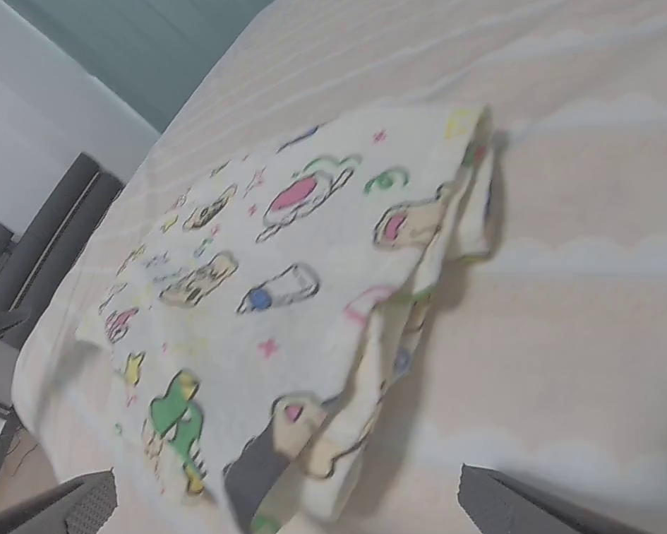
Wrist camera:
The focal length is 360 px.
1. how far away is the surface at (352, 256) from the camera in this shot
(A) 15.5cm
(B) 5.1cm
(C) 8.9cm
(A) 15.5cm
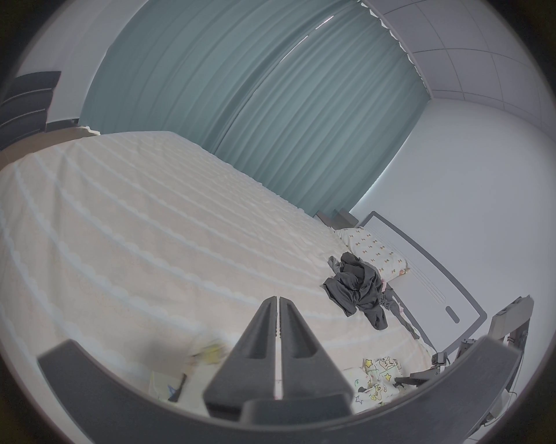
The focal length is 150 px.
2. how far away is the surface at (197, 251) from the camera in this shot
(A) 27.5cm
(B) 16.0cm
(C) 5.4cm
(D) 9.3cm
(A) 27.5cm
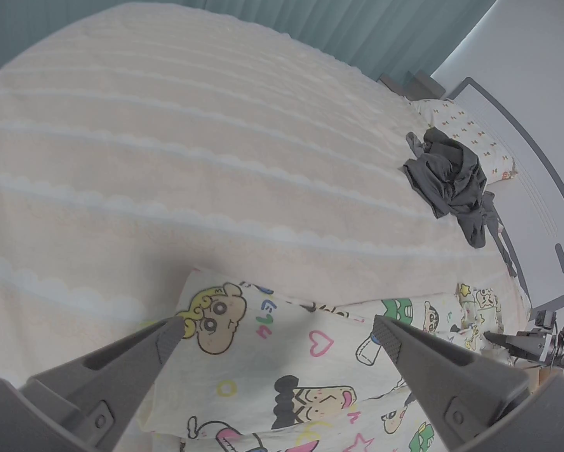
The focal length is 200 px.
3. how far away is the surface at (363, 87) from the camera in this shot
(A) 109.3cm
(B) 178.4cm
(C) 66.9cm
(C) 66.9cm
